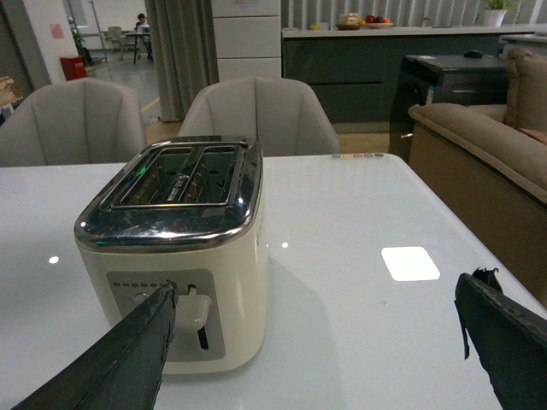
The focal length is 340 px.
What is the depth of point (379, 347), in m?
0.390
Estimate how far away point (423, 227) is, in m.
0.600
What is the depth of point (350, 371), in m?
0.365
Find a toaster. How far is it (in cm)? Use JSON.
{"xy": [177, 218], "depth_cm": 27.1}
